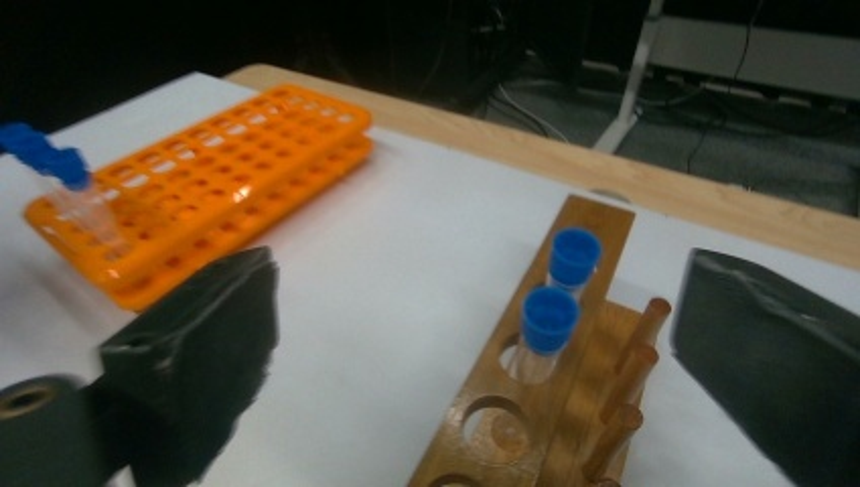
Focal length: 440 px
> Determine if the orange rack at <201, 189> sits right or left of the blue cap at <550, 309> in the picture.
left
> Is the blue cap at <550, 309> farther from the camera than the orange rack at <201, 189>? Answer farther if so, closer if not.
closer
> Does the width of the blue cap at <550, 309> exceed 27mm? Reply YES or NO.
NO
